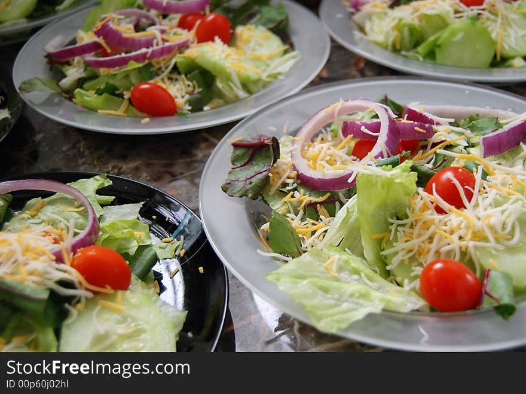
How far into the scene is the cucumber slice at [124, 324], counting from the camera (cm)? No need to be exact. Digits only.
33
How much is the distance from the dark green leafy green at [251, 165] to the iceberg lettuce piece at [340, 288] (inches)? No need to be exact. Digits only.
4
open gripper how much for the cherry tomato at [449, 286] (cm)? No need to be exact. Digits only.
2
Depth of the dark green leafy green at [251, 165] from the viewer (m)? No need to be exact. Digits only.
0.40
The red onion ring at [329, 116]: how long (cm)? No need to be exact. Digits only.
5
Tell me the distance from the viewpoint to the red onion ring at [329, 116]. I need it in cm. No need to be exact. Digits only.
42
